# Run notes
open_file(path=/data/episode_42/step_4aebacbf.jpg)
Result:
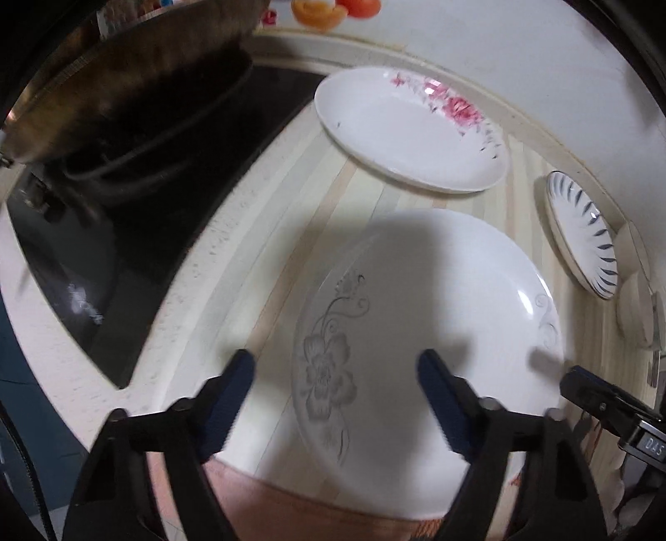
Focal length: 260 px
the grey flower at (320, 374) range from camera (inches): 5
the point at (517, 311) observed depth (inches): 7
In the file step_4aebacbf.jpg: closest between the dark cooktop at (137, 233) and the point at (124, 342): point at (124, 342)
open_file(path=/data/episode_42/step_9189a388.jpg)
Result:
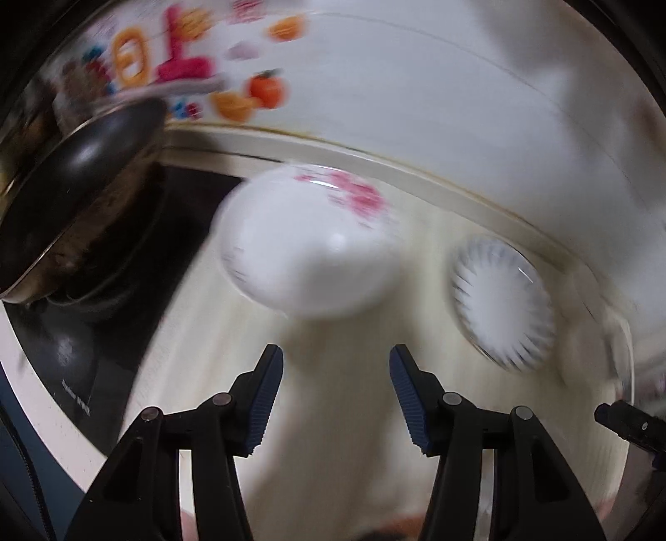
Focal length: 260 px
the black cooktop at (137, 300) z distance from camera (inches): 9
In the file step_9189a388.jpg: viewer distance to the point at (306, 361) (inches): 9
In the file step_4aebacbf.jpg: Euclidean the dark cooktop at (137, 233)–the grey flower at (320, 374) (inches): 7
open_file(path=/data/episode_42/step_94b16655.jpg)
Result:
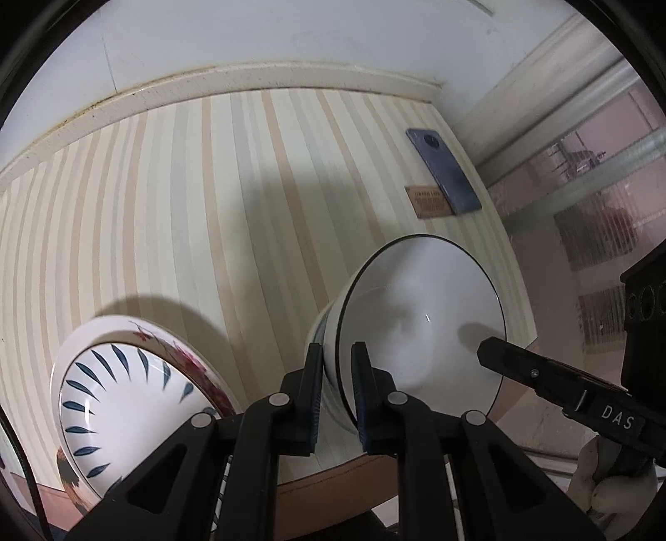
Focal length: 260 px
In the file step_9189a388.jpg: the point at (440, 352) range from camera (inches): 10
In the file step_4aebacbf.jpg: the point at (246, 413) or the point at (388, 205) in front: point at (246, 413)
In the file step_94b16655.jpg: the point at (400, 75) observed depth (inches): 13
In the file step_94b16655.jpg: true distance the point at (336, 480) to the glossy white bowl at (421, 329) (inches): 7
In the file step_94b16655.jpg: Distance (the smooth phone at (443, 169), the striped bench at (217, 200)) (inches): 12
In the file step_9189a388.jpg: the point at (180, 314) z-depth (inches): 9
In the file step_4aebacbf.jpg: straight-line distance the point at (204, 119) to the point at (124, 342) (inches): 8
